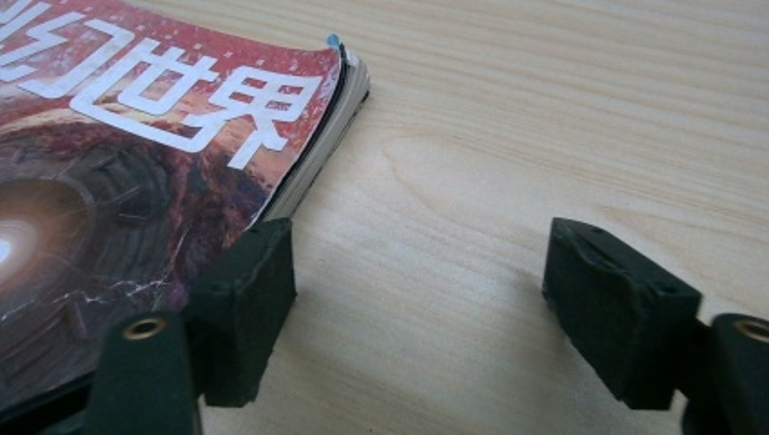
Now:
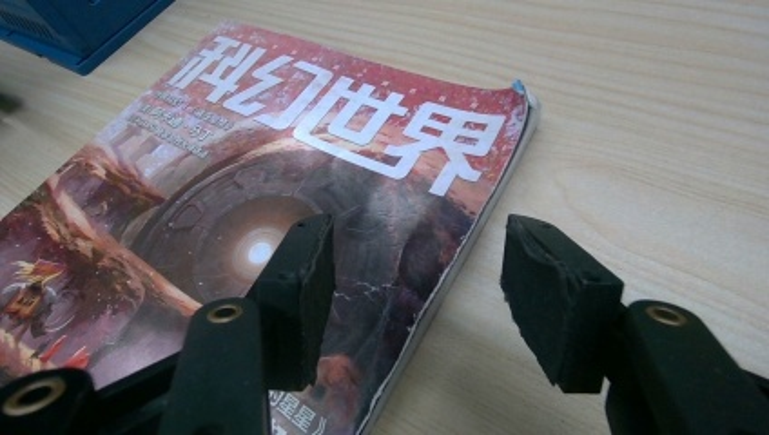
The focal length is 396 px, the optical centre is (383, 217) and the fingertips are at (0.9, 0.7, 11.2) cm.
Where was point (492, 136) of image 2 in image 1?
[306, 100]
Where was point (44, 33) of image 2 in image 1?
out of view
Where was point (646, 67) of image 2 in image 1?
[484, 35]
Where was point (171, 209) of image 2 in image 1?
out of view
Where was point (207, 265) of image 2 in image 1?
out of view
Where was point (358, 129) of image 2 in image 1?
[156, 97]
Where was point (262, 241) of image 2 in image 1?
[1, 238]
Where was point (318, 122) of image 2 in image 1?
[106, 90]
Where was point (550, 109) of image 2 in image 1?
[385, 76]
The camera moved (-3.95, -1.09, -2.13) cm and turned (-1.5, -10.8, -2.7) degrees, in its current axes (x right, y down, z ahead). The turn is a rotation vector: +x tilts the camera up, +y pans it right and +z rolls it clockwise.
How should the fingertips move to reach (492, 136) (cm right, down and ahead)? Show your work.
In image 1: (306, 100)
Lens distortion: small
With the camera's turn undone = (306, 100) rotated by (1.5, 10.8, 2.7) degrees = (387, 89)
Shift in x = 387 - 492 = -105 px
Pixels from centre = 387 - 383 = 4 px
Depth = (focal length * move right - pixels from centre * move ahead) / shift = (396 * (-3.95) - 4 * (-2.13)) / (-105) = (-1564.2 - (-8.52)) / (-105) = -1555.68 / (-105) = 14.8 cm
Right of the camera = (x - centre x) * depth / focal length = (492 - 383) * 14.8 / 396 = 4.1 cm
Down from the camera = (y - centre y) * depth / focal length = (136 - 217) * 14.8 / 396 = -3.0 cm
From the fingertips = (right, down, depth) - fingertips = (4.1, -3.0, 14.8) - (0.9, 0.7, 11.2) = (3.2, -3.7, 3.6) cm
Between the fingers? no
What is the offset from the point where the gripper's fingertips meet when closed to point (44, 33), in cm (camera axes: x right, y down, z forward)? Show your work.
In image 1: out of view, so can't triangulate
Depth by eye ~ 23.0 cm
Right of the camera ~ -19.9 cm
Down from the camera ~ -10.8 cm
From the fingertips = (right, down, depth) - fingertips = (-19.9, -10.8, 23.0) - (0.9, 0.7, 11.2) = (-20.8, -11.5, 11.8) cm
Between the fingers? no
